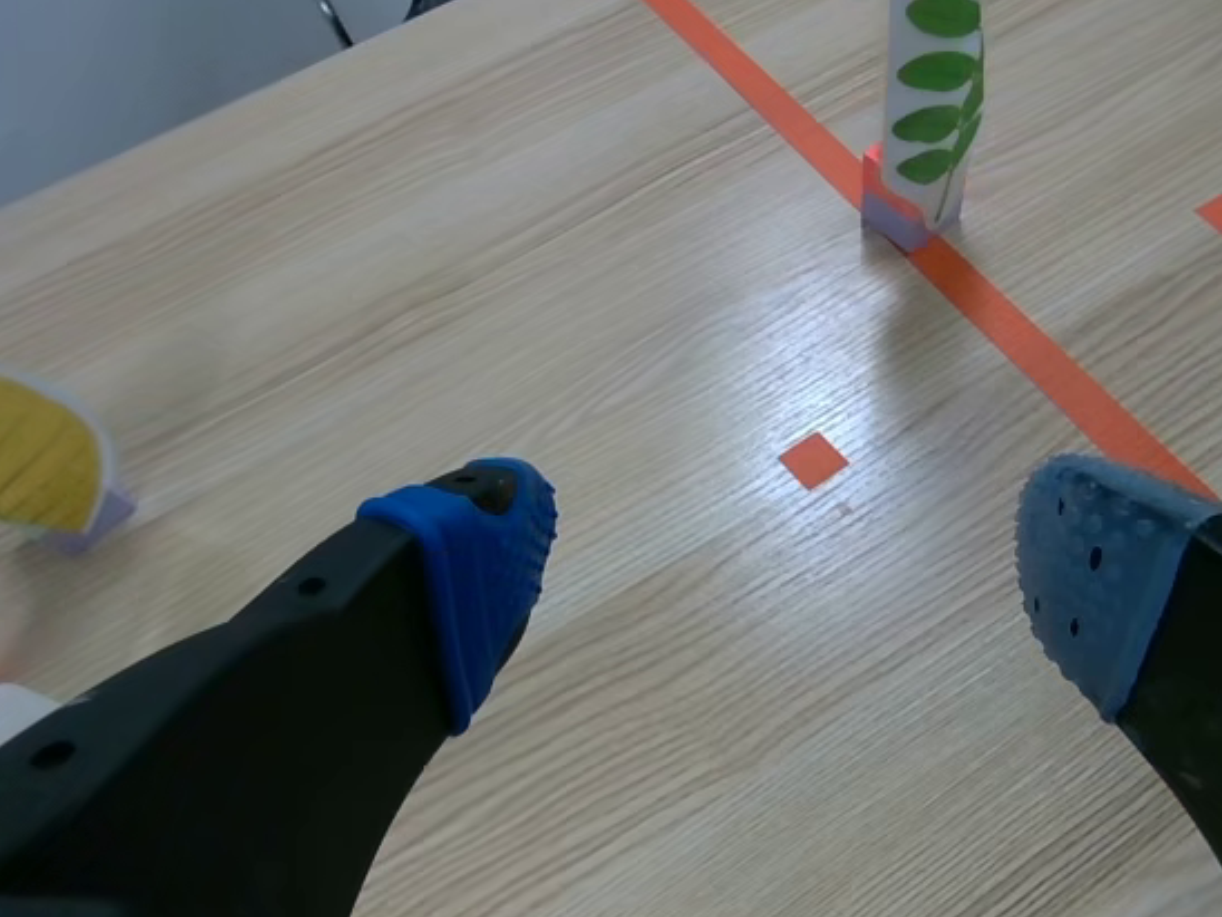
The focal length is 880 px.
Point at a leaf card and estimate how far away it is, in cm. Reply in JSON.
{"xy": [933, 47], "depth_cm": 30.8}
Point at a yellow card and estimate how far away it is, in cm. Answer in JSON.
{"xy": [41, 460], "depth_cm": 32.2}
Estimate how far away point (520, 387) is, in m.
0.379
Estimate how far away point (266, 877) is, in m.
0.080
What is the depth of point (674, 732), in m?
0.299
